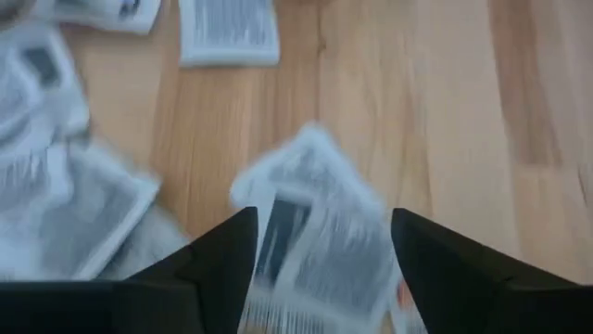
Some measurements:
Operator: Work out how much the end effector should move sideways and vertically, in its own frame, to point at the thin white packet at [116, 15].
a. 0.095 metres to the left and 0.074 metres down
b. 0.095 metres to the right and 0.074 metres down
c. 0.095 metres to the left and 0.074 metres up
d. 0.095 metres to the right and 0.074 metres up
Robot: c. 0.095 metres to the left and 0.074 metres up
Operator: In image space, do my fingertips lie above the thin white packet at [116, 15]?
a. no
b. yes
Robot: a. no
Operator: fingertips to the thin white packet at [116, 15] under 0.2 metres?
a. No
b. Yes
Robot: b. Yes
